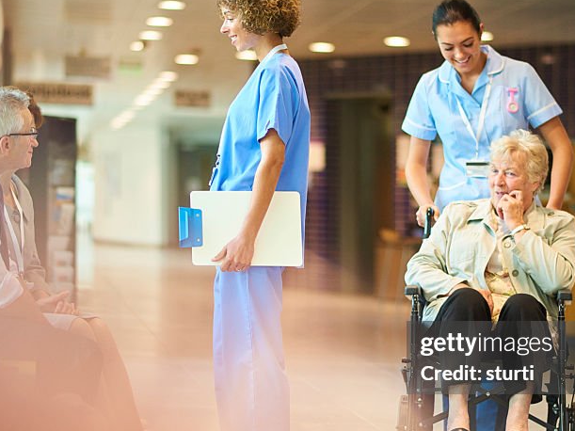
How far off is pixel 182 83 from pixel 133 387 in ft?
74.8

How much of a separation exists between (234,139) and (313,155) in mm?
21193

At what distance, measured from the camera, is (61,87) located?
29.5 meters

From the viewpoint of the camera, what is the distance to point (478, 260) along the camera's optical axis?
697 cm

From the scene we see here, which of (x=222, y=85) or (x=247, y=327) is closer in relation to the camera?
(x=247, y=327)

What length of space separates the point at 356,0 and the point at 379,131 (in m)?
10.8

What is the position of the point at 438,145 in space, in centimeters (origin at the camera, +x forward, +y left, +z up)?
(2359, -158, 74)

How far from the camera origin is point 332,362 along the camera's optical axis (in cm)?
1306

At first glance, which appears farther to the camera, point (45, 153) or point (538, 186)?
point (45, 153)

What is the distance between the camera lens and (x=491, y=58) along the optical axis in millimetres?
7536

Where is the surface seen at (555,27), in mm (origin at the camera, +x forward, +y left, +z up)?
(20829, -2489, 1742)

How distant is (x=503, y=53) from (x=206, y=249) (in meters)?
17.2

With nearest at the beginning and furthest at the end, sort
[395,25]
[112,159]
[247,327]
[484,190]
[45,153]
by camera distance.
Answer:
[247,327] < [484,190] < [45,153] < [395,25] < [112,159]

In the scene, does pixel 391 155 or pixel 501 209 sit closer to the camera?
pixel 501 209

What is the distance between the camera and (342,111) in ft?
88.5

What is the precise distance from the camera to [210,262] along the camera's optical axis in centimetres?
597

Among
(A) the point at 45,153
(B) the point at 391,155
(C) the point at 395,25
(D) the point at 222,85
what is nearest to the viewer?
(A) the point at 45,153

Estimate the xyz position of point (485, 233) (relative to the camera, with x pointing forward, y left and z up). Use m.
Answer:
(7.00, -0.62, -0.06)

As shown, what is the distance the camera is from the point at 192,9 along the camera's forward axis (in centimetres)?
1896

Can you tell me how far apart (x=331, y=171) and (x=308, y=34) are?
5278 mm

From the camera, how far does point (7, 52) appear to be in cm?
2057

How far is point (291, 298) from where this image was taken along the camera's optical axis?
22.6m

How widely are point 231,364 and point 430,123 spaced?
1.80 m
